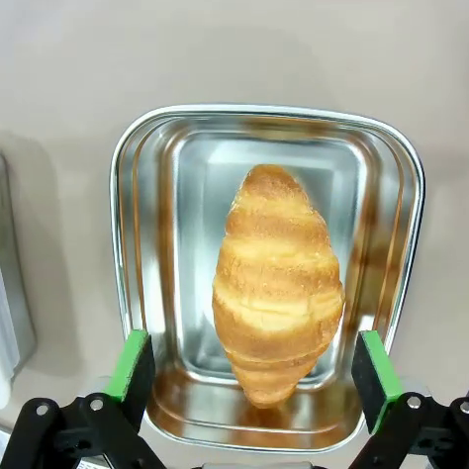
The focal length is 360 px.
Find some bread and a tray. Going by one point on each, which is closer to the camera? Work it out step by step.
Bread: pixel (278, 293), depth ~ 15.8 cm
Tray: pixel (184, 157), depth ~ 18.5 cm
Depths: 15.8 < 18.5
Closer to the camera: bread
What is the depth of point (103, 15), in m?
0.164
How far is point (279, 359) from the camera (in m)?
0.170
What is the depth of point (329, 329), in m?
0.172
